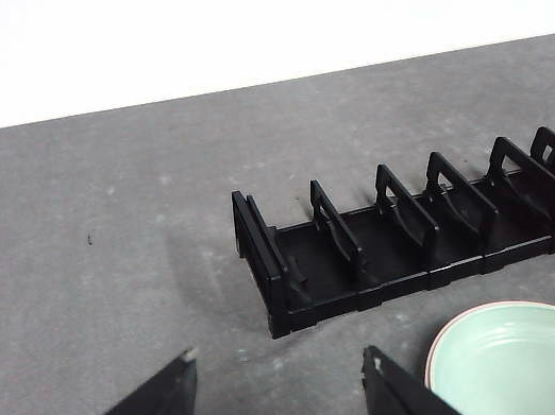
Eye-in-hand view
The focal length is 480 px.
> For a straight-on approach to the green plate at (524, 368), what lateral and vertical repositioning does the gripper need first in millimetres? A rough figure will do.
right by 198 and down by 161
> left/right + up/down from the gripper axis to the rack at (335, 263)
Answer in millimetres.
right by 53 and down by 114
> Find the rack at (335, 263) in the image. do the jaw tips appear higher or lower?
Lower
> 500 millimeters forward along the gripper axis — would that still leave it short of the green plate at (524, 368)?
No
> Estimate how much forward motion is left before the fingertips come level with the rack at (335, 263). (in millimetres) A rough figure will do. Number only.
344
